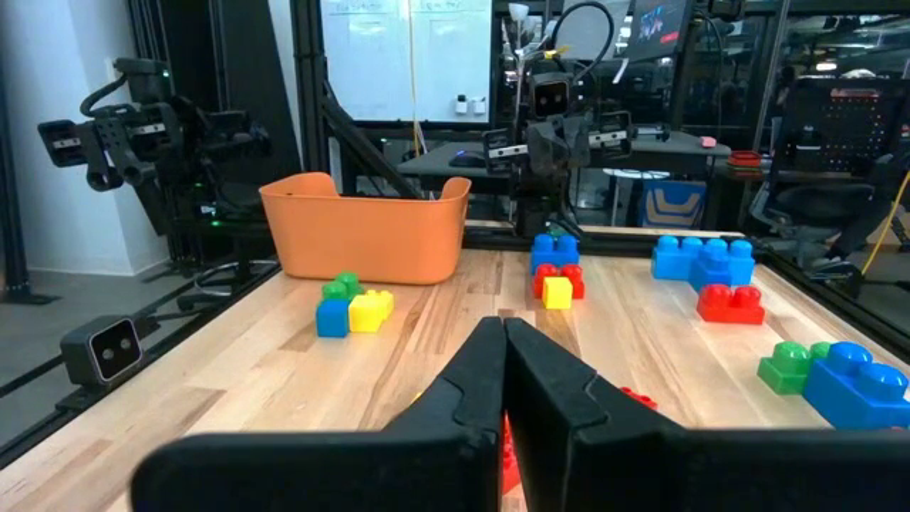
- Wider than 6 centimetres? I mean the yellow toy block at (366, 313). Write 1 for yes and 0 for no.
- 0
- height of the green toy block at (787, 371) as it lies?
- 3.5 centimetres.
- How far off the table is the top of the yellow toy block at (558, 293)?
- 3.0 centimetres.
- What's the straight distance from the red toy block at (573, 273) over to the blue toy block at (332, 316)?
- 29.8 centimetres.
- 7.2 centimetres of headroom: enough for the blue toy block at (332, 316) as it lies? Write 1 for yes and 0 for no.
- 1
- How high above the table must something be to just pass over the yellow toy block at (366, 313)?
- 3.2 centimetres.
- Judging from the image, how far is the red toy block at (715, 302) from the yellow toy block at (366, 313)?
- 39.9 centimetres.
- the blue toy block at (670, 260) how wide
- 5.5 centimetres.
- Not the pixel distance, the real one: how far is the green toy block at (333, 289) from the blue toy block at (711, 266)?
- 47.9 centimetres.
